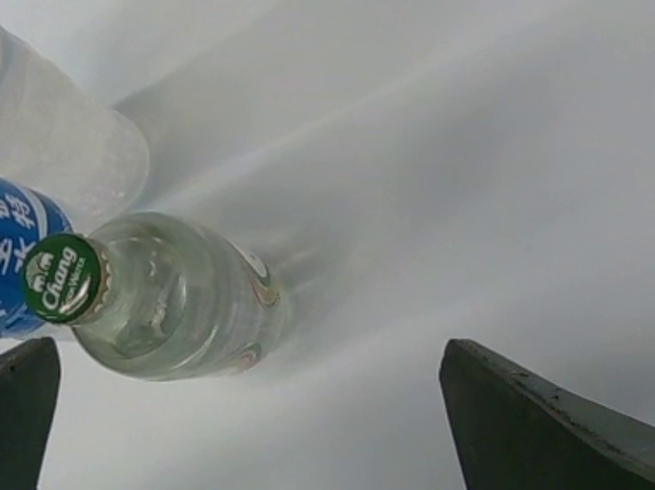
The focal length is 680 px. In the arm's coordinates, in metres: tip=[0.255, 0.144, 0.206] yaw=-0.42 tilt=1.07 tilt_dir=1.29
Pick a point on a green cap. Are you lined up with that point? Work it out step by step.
Green cap: at (64, 267)
Where the gripper would land if it went straight down: (352, 370)
Error right in the picture: about -0.062 m
Error up in the picture: about 0.027 m
Picture right, in the arm's axes = (cos(yaw), sin(yaw)) = (cos(-0.42), sin(-0.42)) = (0.913, -0.408)
Picture up, in the arm's axes = (-sin(yaw), cos(yaw)) = (0.408, 0.913)
Move = error right * picture right + error up * picture up = -0.062 * (0.913, -0.408) + 0.027 * (0.408, 0.913) = (-0.046, 0.050) m
New position = tip + move = (0.255, 0.144) + (-0.046, 0.050) = (0.209, 0.194) m
Distance to move = sqrt((-0.046)^2 + 0.050^2) = 0.068 m
Lined up (within 0.02 m)? 0.068 >= 0.02, so no
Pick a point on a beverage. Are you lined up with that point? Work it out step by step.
Beverage: at (160, 298)
Where the gripper would land if it went straight down: (352, 370)
Error right in the picture: about -0.047 m
Error up in the picture: about 0.021 m
Picture right, in the arm's axes = (cos(yaw), sin(yaw)) = (cos(-0.42), sin(-0.42)) = (0.913, -0.408)
Picture up, in the arm's axes = (-sin(yaw), cos(yaw)) = (0.408, 0.913)
Move = error right * picture right + error up * picture up = -0.047 * (0.913, -0.408) + 0.021 * (0.408, 0.913) = (-0.034, 0.038) m
New position = tip + move = (0.255, 0.144) + (-0.034, 0.038) = (0.221, 0.182) m
Distance to move = sqrt((-0.034)^2 + 0.038^2) = 0.051 m
Lined up (within 0.02 m)? 0.051 >= 0.02, so no
